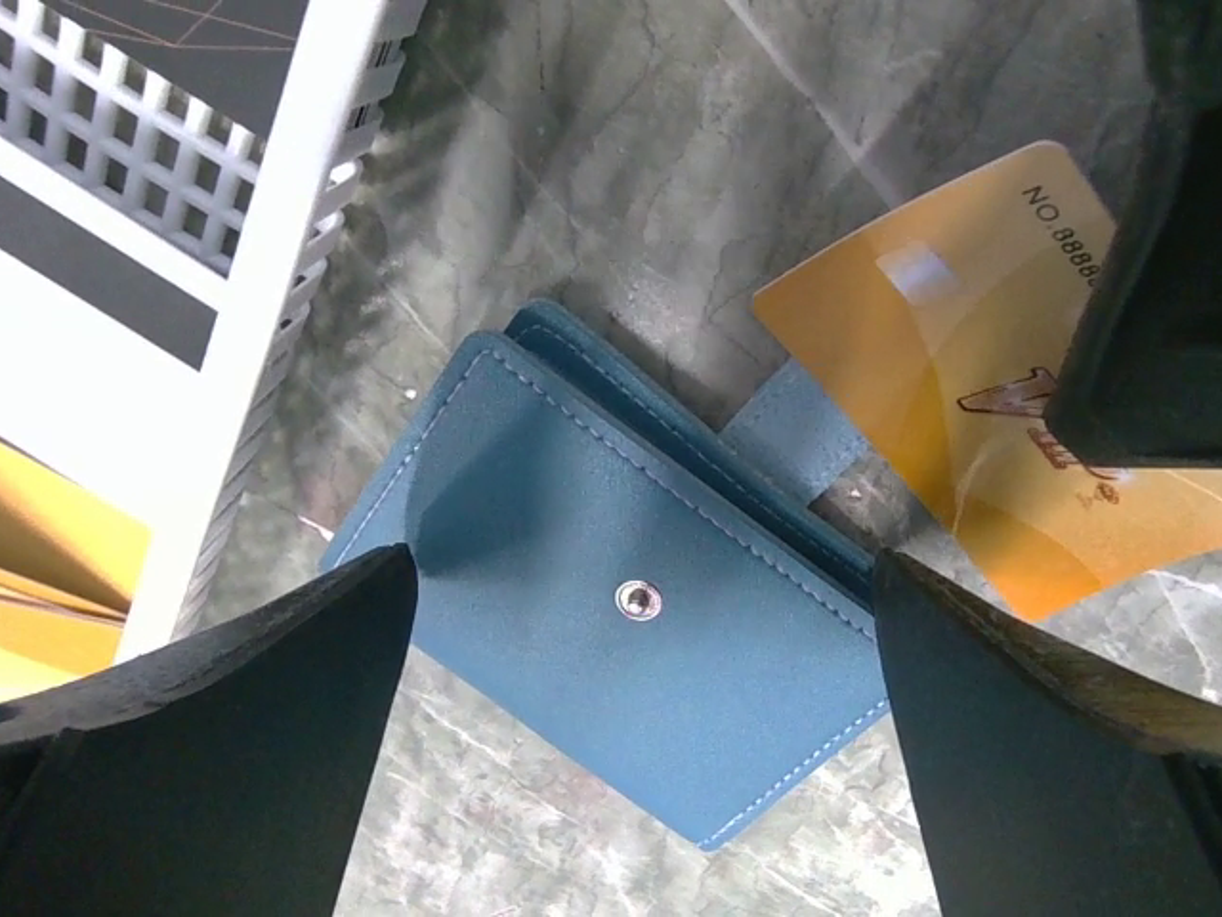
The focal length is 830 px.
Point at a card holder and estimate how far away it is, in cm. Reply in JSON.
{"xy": [697, 698], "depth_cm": 16.4}
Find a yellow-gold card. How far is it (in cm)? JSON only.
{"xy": [928, 314], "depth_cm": 13.0}
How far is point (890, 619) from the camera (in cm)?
13.5
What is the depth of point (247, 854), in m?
0.09
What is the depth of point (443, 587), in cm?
15.9
